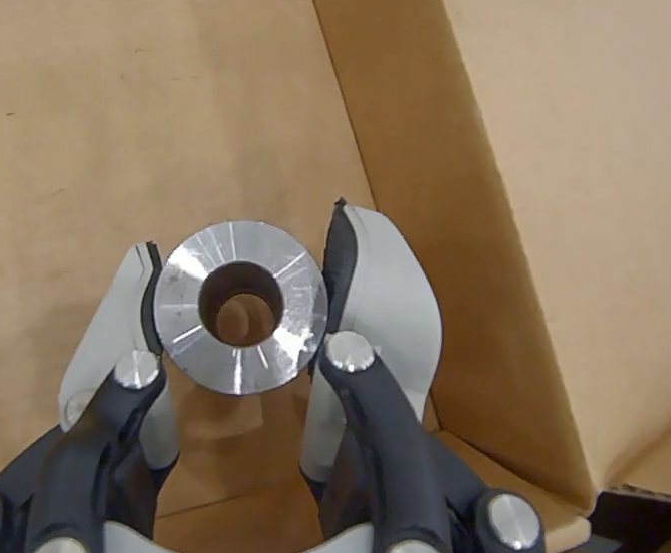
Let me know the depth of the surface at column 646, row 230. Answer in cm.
approx. 14.0 centimeters
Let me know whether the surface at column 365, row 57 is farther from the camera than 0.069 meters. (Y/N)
Y
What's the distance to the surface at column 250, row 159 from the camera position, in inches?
approx. 6.6 inches
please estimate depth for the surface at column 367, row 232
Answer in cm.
approx. 11.2 centimeters
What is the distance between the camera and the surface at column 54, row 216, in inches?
approx. 6.0 inches
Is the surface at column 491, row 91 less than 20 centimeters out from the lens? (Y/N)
Y
